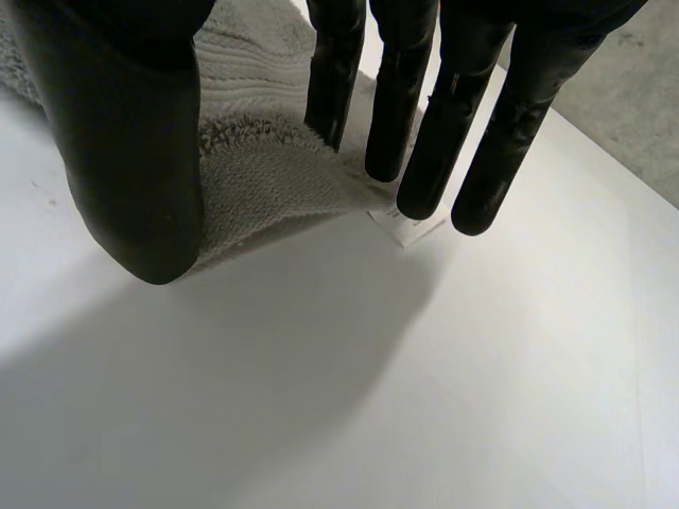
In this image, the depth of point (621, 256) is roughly 32 cm.
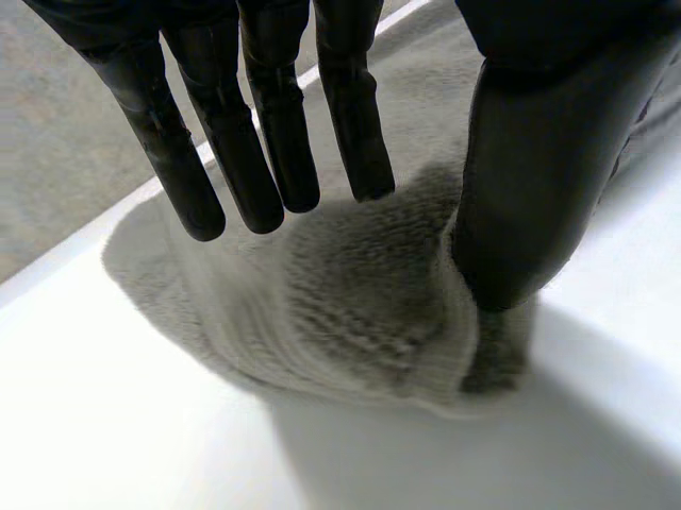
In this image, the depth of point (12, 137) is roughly 53 cm.
